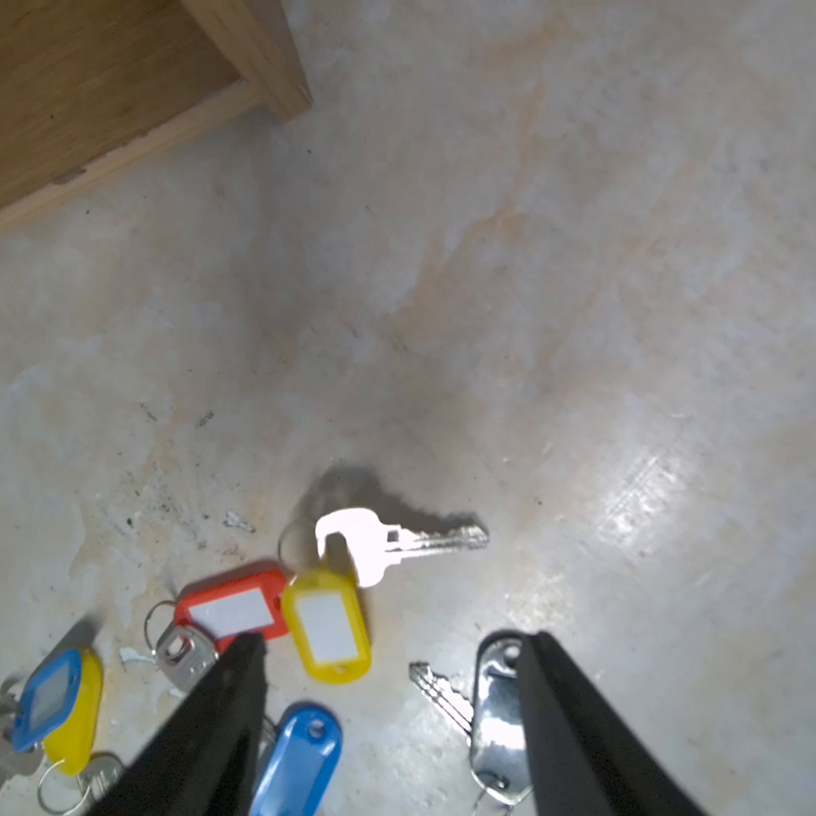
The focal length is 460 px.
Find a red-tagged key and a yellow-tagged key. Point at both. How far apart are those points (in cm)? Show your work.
Red-tagged key: pixel (233, 604), depth ≈ 15.9 cm
Yellow-tagged key: pixel (319, 599), depth ≈ 13.7 cm
Gap in the image plane ≈ 3.4 cm
Depth gap = 15.9 - 13.7 = 2.2 cm
Total distance = √(gap in the image plane² + depth gap²) = √(3.4² + 2.2²) = 4.0 cm
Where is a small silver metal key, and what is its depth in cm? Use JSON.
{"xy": [379, 542], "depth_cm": 14.8}
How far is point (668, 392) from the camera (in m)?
0.133
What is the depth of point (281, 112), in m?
0.139
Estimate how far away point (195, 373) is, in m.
0.155
